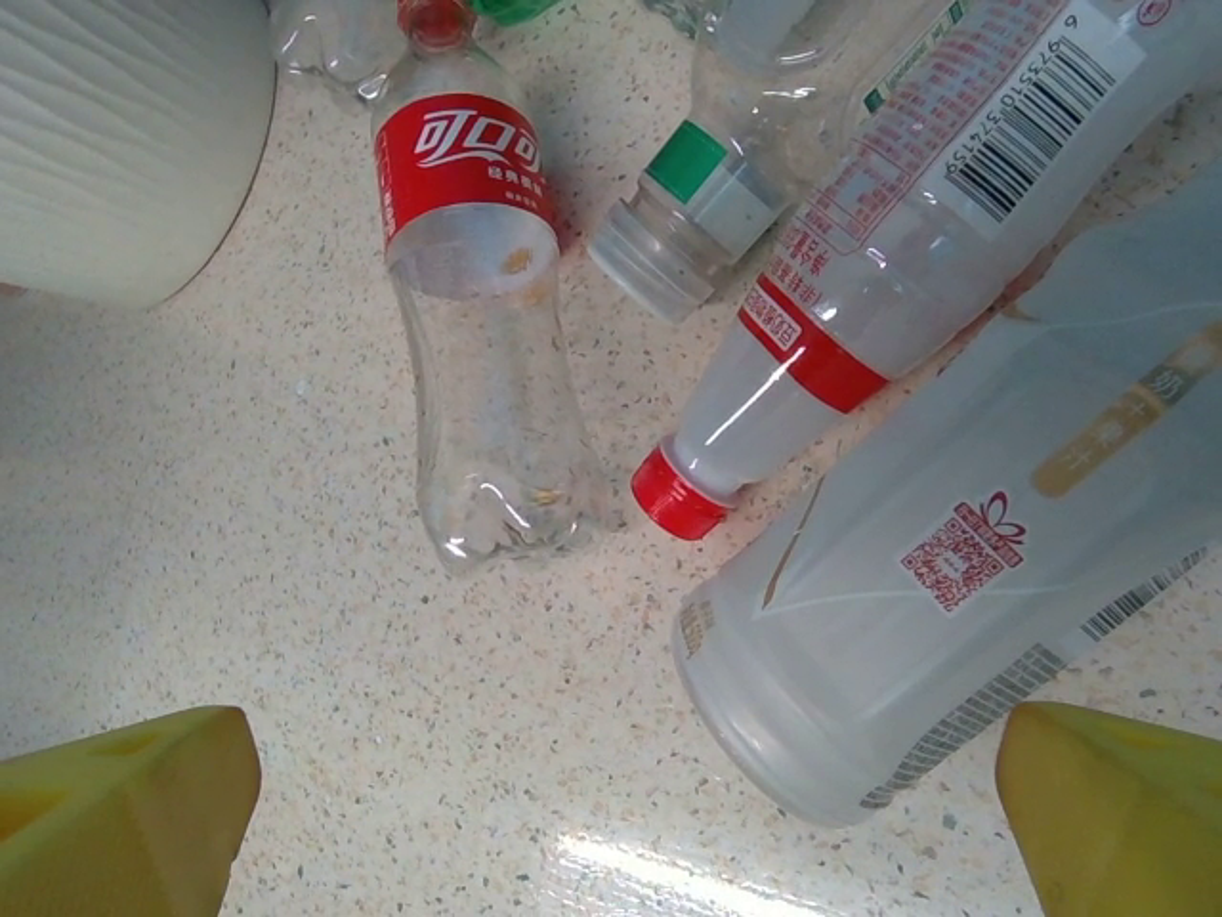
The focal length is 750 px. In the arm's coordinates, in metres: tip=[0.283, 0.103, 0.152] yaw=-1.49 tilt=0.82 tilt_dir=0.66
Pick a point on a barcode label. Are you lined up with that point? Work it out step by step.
Barcode label: pixel (1083, 58)
Spot straight below the gripper: (809, 691)
Error right in the image ≈ 0.065 m
Error up in the image ≈ 0.129 m
Image right, in the arm's axes = (cos(yaw), sin(yaw)) = (cos(-1.49), sin(-1.49)) = (0.081, -0.997)
Image up, in the arm's axes = (-sin(yaw), cos(yaw)) = (0.997, 0.081)
Move = error right × image right + error up × image up = 0.065 × (0.081, -0.997) + 0.129 × (0.997, 0.081) = (0.134, -0.054) m
Target = tip + move = (0.283, 0.103) + (0.134, -0.054) = (0.417, 0.049) m
Length of the move = √(0.134² + (-0.054)²) = 0.144 m
Lined up (within 0.02 m)? 0.144 ≥ 0.02, so no
